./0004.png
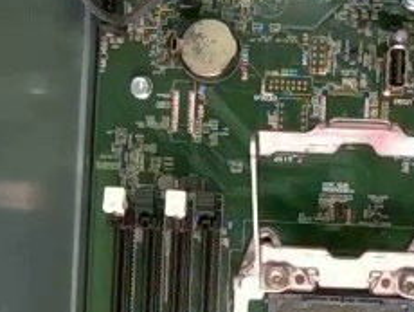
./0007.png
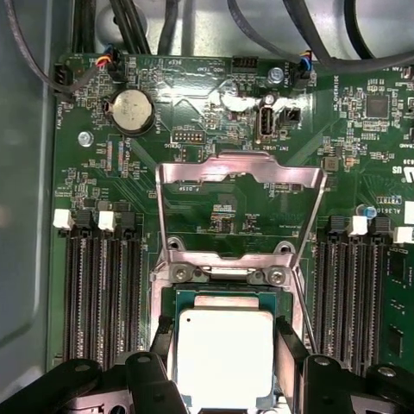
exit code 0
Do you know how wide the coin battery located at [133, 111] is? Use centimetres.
2.3 cm
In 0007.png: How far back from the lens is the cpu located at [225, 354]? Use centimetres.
14.7 cm
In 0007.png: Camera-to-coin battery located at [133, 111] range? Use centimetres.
16.7 cm
